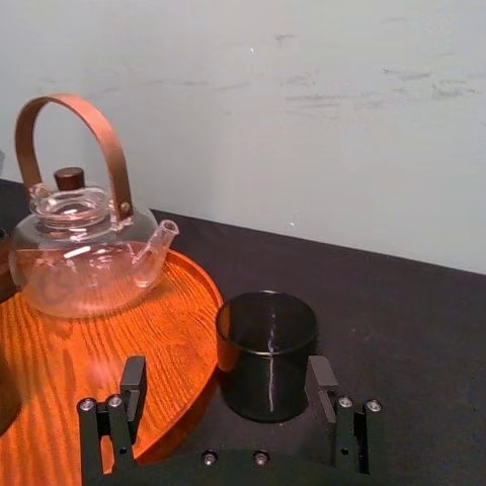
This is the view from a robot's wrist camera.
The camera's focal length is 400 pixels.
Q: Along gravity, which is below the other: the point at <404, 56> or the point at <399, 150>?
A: Of the point at <404, 56> and the point at <399, 150>, the point at <399, 150> is lower.
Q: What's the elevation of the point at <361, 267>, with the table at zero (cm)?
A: Relative to the table, the height of the point at <361, 267> is 0.0 centimeters.
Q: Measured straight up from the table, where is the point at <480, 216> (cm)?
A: The point at <480, 216> is 5.3 centimeters above the table.
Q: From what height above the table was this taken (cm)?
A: The lens's height over the table is 21.4 centimeters.
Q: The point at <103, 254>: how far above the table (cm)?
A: Measured up from the table, the point at <103, 254> is at 6.4 centimeters.
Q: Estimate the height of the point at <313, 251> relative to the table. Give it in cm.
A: Measured up from the table, the point at <313, 251> is at 0.0 centimeters.
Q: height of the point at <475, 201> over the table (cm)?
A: Measured up from the table, the point at <475, 201> is at 6.7 centimeters.
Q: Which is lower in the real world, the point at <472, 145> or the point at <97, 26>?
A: The one that's lower is the point at <472, 145>.
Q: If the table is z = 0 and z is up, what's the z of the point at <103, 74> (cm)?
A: The point at <103, 74> is 18.6 centimeters above the table.
